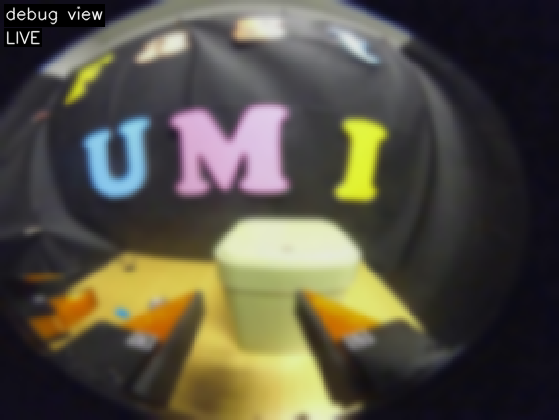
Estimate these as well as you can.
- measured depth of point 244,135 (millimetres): 475
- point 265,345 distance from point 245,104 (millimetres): 636
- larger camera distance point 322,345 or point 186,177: point 186,177
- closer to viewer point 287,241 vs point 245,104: point 287,241
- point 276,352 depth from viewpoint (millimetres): 264
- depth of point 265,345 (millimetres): 249
